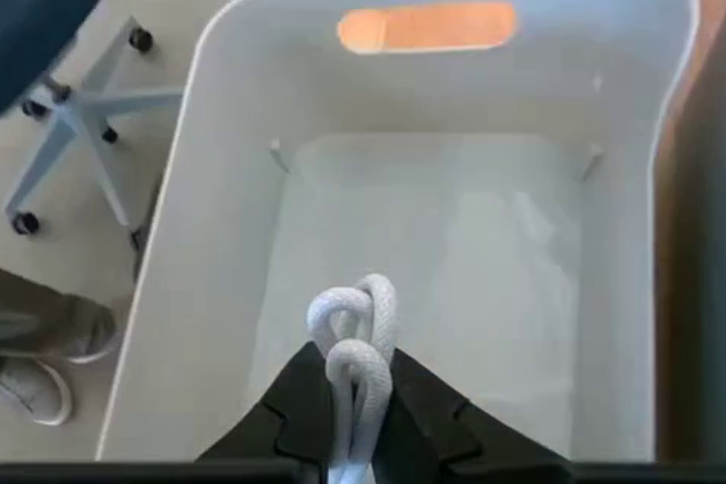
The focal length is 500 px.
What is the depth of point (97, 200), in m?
1.29
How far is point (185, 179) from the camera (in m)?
0.19
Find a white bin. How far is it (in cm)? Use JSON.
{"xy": [442, 167], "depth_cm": 23.0}
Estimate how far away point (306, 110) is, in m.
0.24
